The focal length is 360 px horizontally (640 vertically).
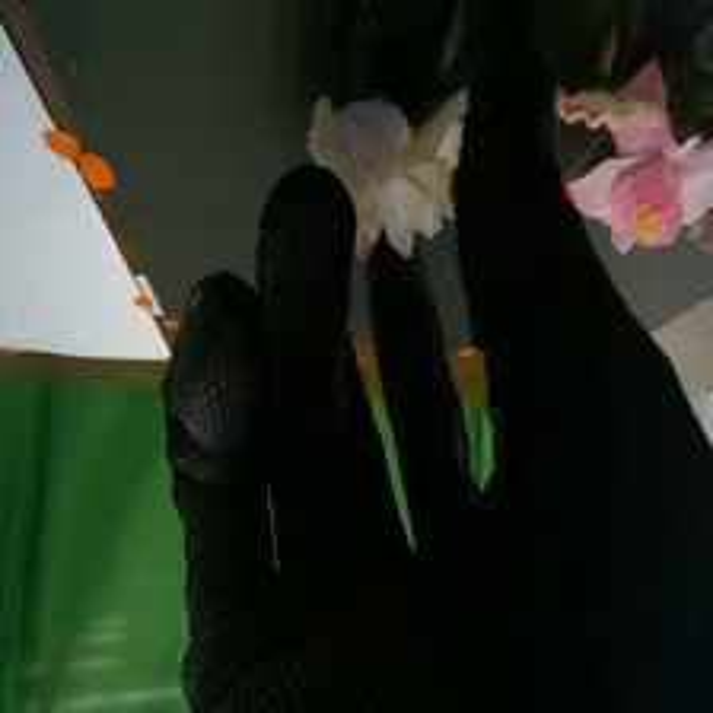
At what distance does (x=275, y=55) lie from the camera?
0.451ft

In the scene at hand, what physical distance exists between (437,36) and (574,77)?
6.0 centimetres

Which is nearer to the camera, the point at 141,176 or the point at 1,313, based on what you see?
the point at 141,176

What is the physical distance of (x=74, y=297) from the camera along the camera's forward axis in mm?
254

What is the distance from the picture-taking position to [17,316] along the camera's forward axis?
0.270 metres

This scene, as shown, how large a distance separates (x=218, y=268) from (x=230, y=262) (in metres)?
0.012

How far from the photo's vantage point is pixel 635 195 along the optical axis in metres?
0.166

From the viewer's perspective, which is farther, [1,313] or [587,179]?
[1,313]

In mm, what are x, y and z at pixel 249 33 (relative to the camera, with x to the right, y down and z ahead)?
(-40, -66, 131)

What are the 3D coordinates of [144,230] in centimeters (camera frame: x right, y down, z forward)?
(-12.3, -4.0, 20.4)

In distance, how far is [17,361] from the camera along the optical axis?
33.0cm

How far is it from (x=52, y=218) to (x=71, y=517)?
0.976m

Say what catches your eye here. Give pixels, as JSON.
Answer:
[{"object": "white flower", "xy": [389, 173]}, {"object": "pink flower", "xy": [641, 179]}]

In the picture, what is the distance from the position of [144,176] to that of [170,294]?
8.8 cm

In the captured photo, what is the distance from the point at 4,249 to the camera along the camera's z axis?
0.213m

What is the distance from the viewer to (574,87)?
0.482 feet

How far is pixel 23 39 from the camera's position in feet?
0.419

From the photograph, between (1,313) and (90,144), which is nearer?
(90,144)
